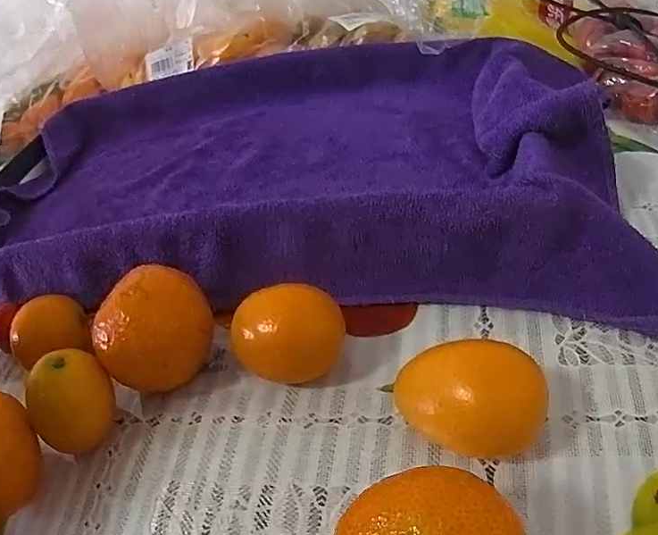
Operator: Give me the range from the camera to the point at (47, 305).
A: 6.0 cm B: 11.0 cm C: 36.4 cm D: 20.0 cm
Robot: D: 20.0 cm
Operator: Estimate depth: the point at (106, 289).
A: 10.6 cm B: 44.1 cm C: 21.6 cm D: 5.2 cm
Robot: C: 21.6 cm
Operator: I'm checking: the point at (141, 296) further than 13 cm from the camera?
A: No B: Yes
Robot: B: Yes
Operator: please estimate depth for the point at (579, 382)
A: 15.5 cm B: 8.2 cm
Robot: A: 15.5 cm
